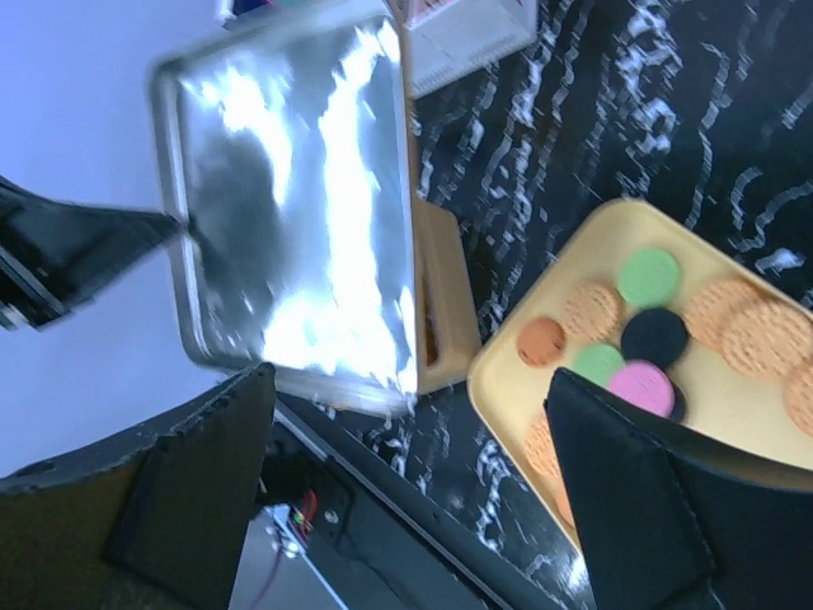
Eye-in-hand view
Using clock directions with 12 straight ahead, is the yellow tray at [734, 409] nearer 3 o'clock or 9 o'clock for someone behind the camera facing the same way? 3 o'clock
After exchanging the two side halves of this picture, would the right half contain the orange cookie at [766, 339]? no
